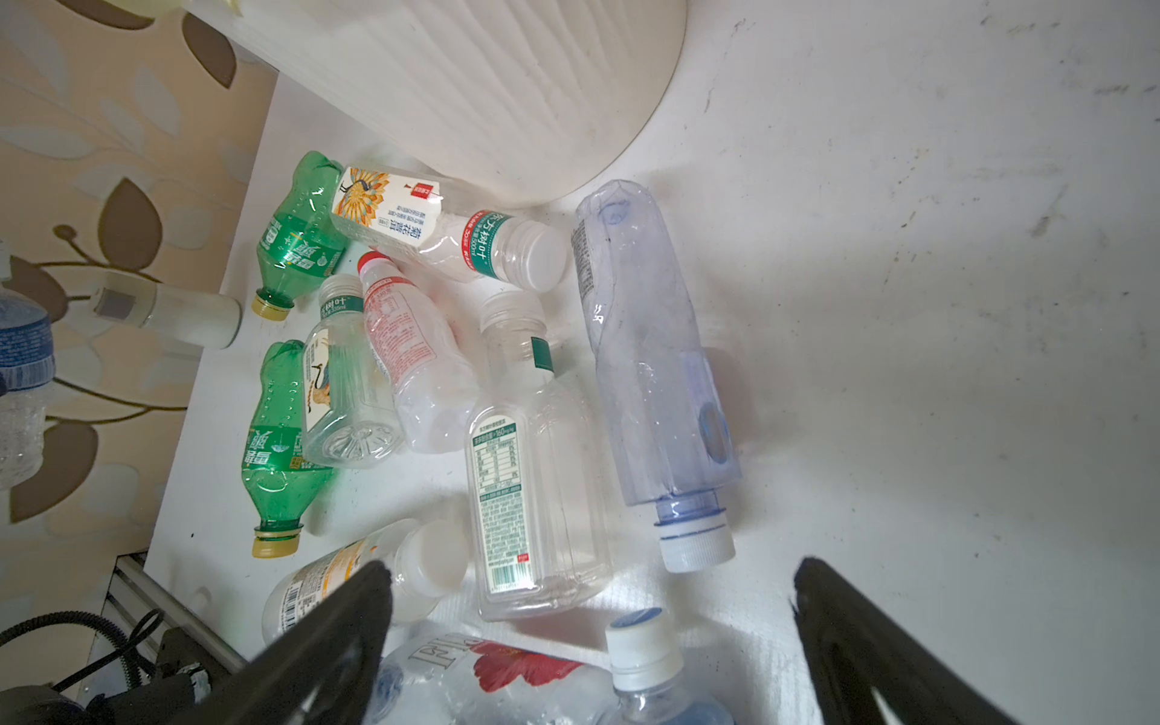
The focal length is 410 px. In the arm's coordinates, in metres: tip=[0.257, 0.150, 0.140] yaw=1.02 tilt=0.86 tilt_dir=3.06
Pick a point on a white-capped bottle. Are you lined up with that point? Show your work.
White-capped bottle: pixel (641, 659)
Spot straight below the gripper: (689, 535)
Error right in the image ≈ -0.023 m
Error up in the image ≈ -0.046 m
Image right, in the arm's axes = (cos(yaw), sin(yaw)) = (cos(1.02), sin(1.02)) = (0.523, 0.852)
Image up, in the arm's axes = (-sin(yaw), cos(yaw)) = (-0.852, 0.523)
Move = error right × image right + error up × image up = -0.023 × (0.523, 0.852) + (-0.046) × (-0.852, 0.523) = (0.027, -0.044) m
Target = tip + move = (0.257, 0.150) + (0.027, -0.044) = (0.284, 0.106) m
Distance to move = √(0.027² + (-0.044)²) = 0.052 m
Lined up (within 0.02 m)? 0.052 ≥ 0.02, so no
